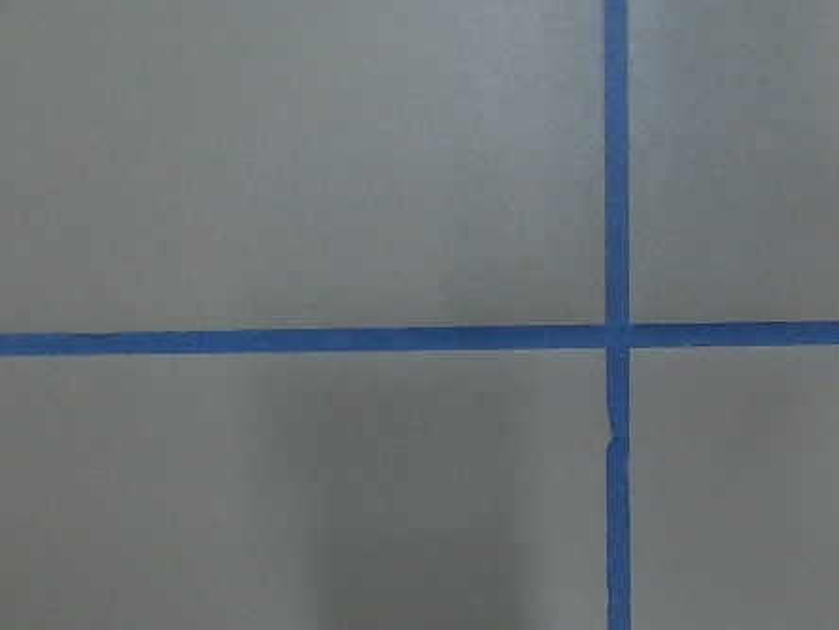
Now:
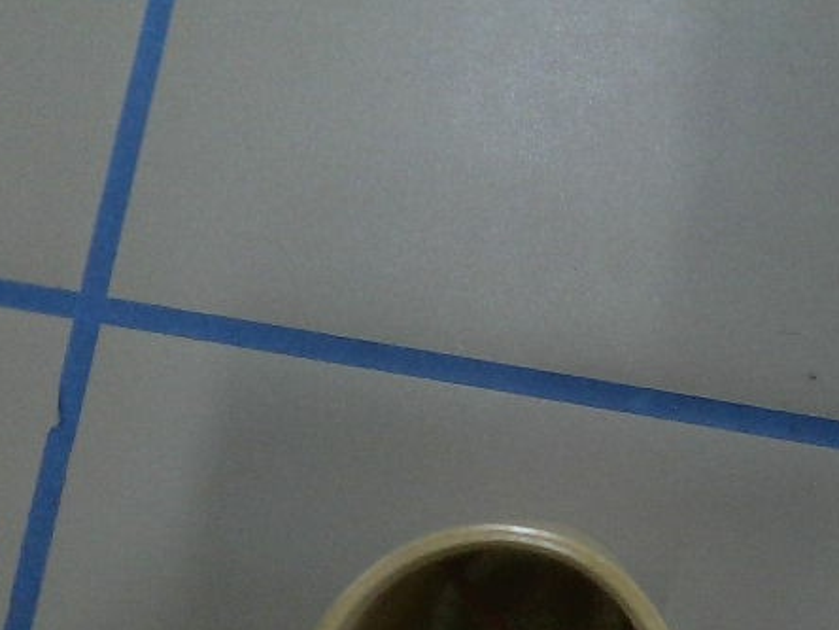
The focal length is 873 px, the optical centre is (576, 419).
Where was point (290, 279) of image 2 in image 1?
[781, 281]
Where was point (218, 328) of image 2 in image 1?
[729, 333]
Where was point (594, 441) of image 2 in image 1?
out of view
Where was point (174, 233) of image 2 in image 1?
[675, 261]
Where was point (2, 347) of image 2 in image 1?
[552, 382]
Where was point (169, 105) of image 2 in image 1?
[646, 153]
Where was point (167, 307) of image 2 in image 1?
[683, 324]
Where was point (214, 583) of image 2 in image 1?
[772, 542]
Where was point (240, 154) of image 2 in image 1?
[716, 183]
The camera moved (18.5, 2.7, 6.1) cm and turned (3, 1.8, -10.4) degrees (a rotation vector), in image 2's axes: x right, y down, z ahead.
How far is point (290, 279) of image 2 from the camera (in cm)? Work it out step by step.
In image 1: (781, 281)
Lens distortion: small
Corrected for the turn = (781, 281) rotated by (-3, -1.8, 10.4) degrees = (768, 364)
Shift in x = 768 - 290 = 478 px
Pixels from centre = 768 - 576 = 192 px
Depth = (focal length * move right - pixels from centre * move ahead) / shift = (873 * 18.5 - 192 * 6.1) / 478 = (16150.5 - 1171.2) / 478 = 14979.3 / 478 = 31.3 cm
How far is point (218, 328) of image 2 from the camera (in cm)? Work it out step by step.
In image 1: (729, 333)
Lens distortion: small
Corrected for the turn = (729, 333) rotated by (-3, -1.8, 10.4) degrees = (709, 405)
Shift in x = 709 - 218 = 491 px
Pixels from centre = 709 - 576 = 133 px
Depth = (focal length * move right - pixels from centre * move ahead) / shift = (873 * 18.5 - 133 * 6.1) / 491 = (16150.5 - 811.3) / 491 = 15339.2 / 491 = 31.2 cm
